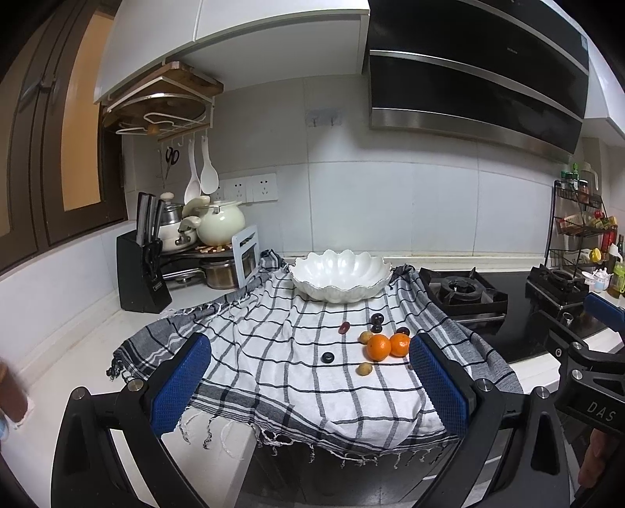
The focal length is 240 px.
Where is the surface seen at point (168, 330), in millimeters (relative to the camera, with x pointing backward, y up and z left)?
(-477, -151, 330)

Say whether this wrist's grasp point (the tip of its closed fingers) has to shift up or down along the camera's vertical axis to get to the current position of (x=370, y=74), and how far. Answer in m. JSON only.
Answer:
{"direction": "up", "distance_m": 0.524}

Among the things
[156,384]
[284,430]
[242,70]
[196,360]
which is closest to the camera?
[156,384]

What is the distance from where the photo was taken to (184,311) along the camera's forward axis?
566 mm

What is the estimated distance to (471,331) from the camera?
0.38m

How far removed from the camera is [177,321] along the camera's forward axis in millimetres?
507

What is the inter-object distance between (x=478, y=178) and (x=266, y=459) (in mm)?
954

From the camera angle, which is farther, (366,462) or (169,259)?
(169,259)

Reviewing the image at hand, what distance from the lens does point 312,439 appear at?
27.8 cm

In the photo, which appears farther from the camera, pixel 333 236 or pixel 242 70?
pixel 333 236

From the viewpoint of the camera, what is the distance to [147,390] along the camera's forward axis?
0.212ft

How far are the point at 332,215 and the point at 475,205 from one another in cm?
51.4

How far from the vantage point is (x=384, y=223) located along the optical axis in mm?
748

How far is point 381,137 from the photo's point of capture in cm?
64.8

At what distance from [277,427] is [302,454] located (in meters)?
0.09

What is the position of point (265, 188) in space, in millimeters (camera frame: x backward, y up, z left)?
(-752, 253, 145)

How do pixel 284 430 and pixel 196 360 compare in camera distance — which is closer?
pixel 196 360

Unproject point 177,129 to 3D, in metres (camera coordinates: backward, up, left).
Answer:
(-0.590, 0.433, 0.421)

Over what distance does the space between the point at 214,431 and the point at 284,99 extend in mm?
856

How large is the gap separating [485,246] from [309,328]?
71.3cm

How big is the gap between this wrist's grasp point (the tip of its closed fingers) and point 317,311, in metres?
0.44

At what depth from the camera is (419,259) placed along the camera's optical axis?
2.483ft

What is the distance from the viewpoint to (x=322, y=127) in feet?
2.17

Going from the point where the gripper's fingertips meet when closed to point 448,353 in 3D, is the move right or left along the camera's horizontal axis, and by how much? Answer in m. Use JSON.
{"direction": "right", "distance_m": 0.251}

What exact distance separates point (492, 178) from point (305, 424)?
90.2cm

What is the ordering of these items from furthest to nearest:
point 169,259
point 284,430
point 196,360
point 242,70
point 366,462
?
point 169,259 > point 242,70 > point 366,462 > point 284,430 > point 196,360

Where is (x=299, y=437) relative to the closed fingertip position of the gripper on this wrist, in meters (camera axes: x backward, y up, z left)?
(-0.151, -0.212, 0.015)
